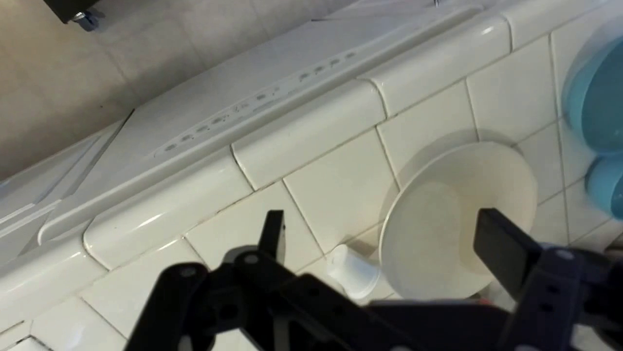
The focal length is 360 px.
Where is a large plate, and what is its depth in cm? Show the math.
Pixel: (423, 238)
Edge pixels: (401, 296), (513, 149)
Span in the image = √((513 − 401)² + (296 − 149)²) = 185 px
Actual span ≈ 21.4 cm
Depth = focal length × actual span ÷ span in the image = 360 × 21.4 ÷ 185 = 41.6 cm
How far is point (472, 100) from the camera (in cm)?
38.5
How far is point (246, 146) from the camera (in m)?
0.341
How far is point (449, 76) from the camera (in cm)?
36.4
